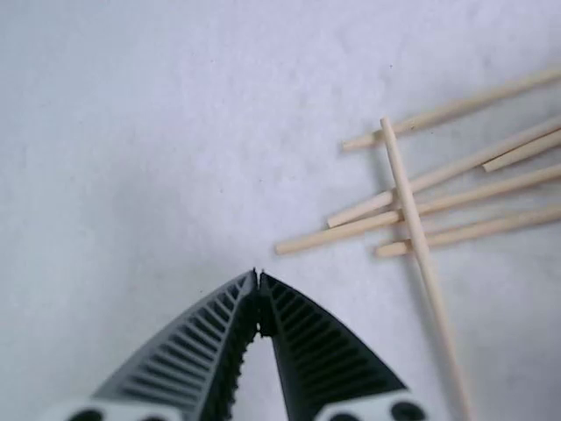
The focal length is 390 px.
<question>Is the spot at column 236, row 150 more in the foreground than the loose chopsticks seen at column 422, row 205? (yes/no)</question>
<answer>No</answer>
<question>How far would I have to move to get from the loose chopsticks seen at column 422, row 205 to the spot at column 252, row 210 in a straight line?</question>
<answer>Approximately 75 mm</answer>
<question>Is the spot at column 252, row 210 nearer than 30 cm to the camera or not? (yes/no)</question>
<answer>Yes</answer>
